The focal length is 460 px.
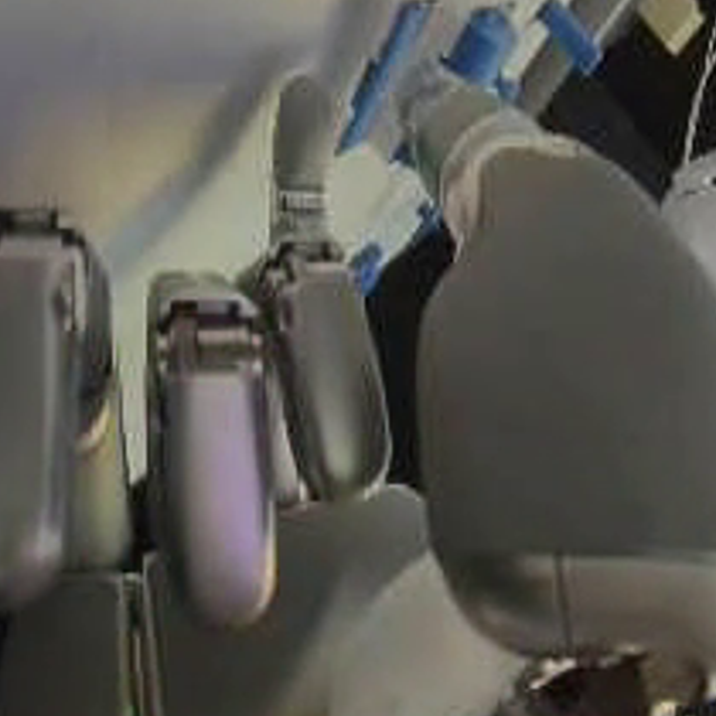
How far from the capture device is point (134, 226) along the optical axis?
11.5 centimetres

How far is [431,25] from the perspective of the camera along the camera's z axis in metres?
0.123

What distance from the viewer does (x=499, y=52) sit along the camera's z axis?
13.2 cm

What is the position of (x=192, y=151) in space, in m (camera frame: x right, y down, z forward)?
(-0.044, -0.042, 0.110)

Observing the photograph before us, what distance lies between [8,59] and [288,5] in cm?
6.4

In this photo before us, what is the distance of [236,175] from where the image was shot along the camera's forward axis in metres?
0.135

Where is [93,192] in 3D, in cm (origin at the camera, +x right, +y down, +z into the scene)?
(-6.2, -2.8, 9.3)

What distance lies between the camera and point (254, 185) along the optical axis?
14.7cm

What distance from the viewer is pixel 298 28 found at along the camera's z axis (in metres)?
0.103

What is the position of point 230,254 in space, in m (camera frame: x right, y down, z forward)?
(-0.050, -0.031, 0.173)

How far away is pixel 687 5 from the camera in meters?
1.491

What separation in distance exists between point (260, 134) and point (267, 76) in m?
0.020

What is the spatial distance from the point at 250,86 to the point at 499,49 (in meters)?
0.082

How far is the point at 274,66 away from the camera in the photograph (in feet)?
0.354

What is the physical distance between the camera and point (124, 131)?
0.087 metres
